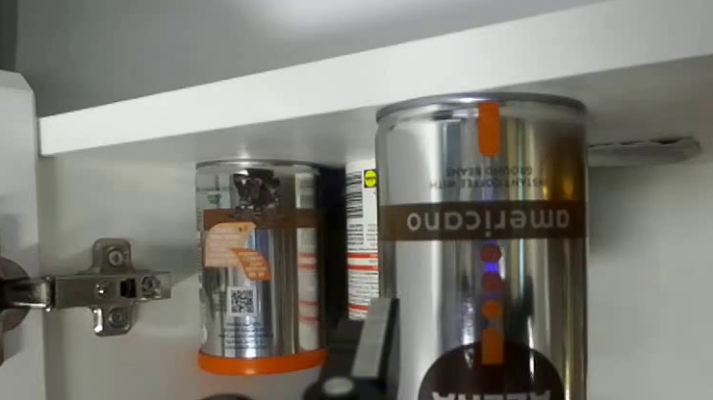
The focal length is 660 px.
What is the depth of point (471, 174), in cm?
20.2
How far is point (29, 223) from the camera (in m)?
0.315
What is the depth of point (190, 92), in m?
0.257
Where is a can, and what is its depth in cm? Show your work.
Position in the image: (481, 153)
Endpoints: (382, 285), (585, 283)
Span in the image = √((585 − 382)² + (285 − 283)²) = 203 px
Real span ≈ 6.7 cm
Distance = focal length × real span ÷ span in the image = 660 × 6.7 ÷ 203 = 21.8 cm
